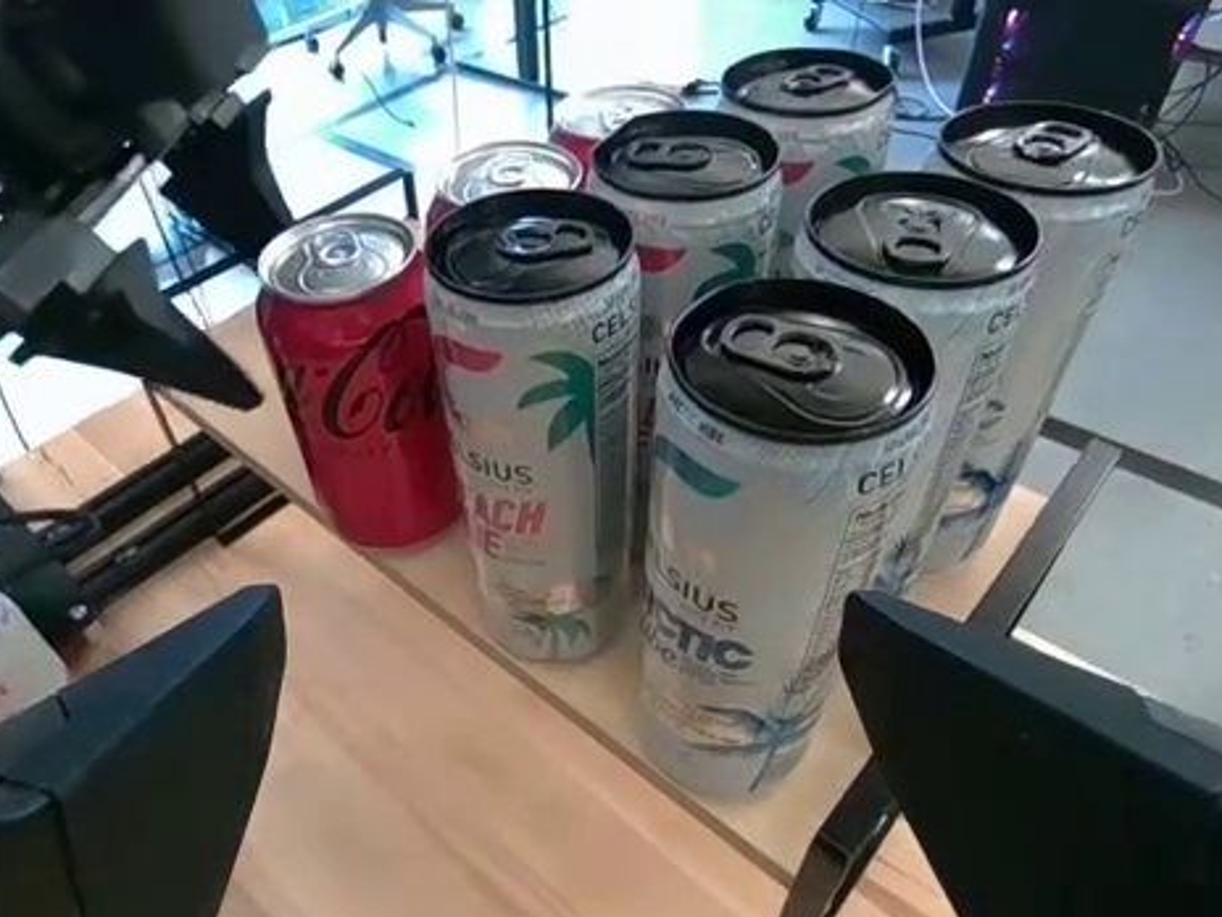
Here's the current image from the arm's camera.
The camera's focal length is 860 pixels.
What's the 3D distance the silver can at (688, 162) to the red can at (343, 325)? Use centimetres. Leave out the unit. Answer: 11.8
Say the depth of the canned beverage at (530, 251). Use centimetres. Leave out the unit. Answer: 21.8
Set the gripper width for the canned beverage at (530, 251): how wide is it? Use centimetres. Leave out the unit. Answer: 5.1
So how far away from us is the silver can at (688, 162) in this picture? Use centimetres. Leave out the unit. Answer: 24.4
